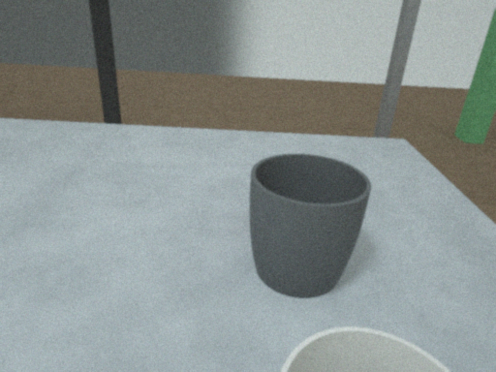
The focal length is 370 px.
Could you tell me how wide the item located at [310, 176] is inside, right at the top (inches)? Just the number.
3.1
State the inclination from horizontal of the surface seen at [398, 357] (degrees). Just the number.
89
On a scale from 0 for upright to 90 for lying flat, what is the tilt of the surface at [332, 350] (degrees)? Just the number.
1
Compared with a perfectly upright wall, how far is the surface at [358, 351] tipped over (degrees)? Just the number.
1
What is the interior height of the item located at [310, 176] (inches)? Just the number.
3.2
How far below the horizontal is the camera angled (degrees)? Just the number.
27
